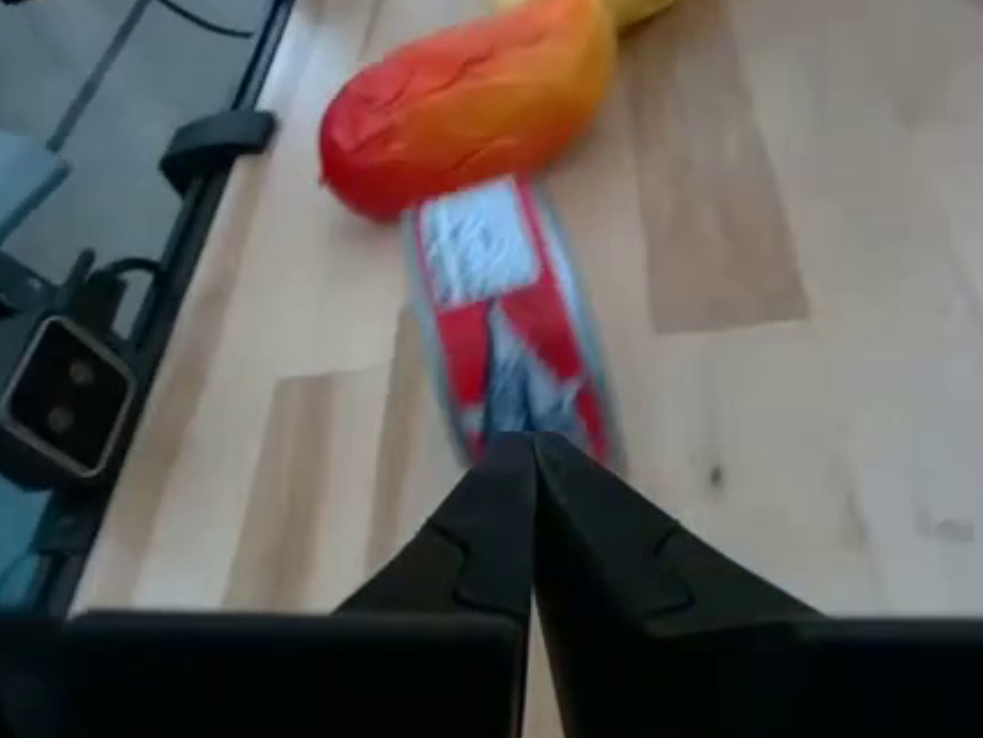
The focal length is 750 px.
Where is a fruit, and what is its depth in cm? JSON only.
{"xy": [460, 114], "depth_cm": 26.5}
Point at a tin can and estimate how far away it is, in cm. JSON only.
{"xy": [511, 340], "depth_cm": 15.2}
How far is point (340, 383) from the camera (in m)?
0.260
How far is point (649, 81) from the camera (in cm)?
30.9
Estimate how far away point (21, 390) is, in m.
0.228
